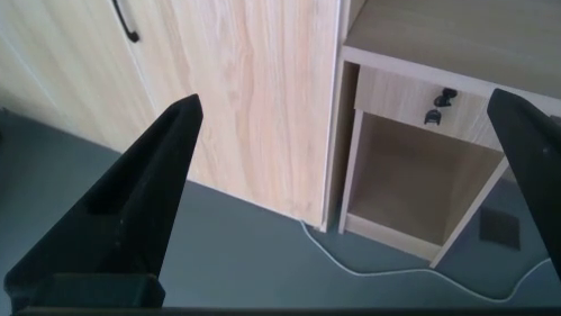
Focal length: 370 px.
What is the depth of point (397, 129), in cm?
116.2
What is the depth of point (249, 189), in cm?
101.6
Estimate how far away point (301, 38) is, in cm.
57.9
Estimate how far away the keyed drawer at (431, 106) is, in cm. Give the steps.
Actual span ≈ 7.3 cm
Opposite edges: (425, 128), (437, 85)
Apparent span = √((437 - 425)² + (128 - 85)²) = 45 px
Distance from the camera = focal length · actual span / apparent span = 370 · 7.3 / 45 = 60.0 cm
